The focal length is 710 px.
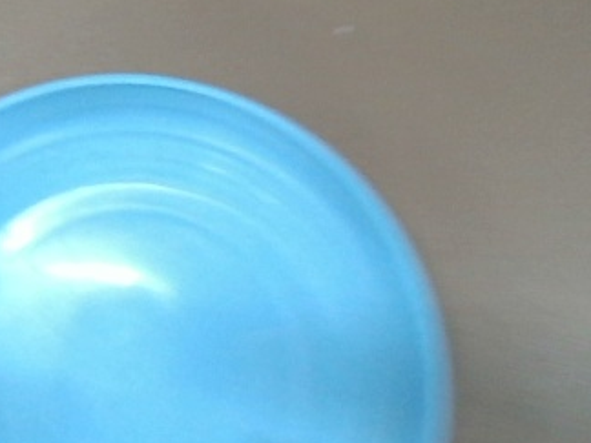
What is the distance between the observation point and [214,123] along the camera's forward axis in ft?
0.742

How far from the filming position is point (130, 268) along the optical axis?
23.3cm

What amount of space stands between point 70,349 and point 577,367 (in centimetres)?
17.2

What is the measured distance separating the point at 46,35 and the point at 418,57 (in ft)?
0.416

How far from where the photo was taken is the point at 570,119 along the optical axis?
25.8 centimetres

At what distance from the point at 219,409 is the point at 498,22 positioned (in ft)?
0.526

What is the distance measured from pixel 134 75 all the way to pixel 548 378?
170 mm

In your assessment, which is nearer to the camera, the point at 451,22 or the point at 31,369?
the point at 31,369

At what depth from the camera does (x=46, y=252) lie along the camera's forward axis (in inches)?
9.04

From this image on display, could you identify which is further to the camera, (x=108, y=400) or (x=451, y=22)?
(x=451, y=22)

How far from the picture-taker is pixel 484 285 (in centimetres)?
25.1

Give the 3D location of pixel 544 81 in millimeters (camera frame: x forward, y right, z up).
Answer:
(258, 82, 46)

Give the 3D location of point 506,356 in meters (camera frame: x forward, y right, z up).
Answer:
(0.250, 0.071, -0.046)

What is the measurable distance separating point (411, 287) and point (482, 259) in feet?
0.134

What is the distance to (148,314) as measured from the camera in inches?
9.14

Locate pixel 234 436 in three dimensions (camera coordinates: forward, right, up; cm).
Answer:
(23.2, -2.0, -7.2)

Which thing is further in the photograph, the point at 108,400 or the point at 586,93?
the point at 586,93

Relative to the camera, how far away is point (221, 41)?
247 mm

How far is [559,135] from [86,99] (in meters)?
0.157

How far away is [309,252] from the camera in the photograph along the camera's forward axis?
0.232 metres

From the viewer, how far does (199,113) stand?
0.225 meters
